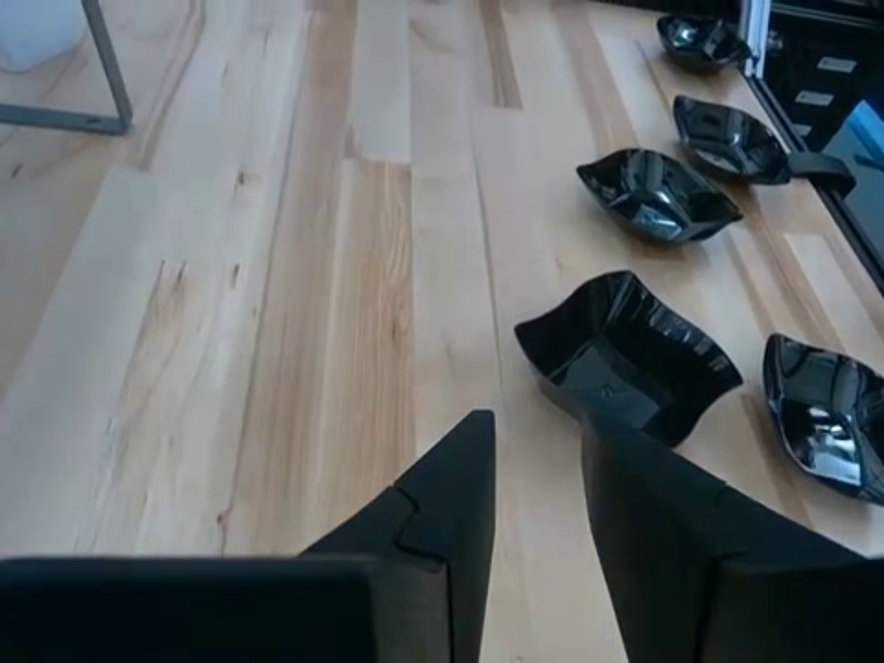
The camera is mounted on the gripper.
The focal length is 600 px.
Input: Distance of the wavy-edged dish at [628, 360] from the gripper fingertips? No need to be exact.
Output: approx. 218 mm
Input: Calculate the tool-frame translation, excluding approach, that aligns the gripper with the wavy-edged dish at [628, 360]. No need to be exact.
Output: right 64 mm; down 64 mm
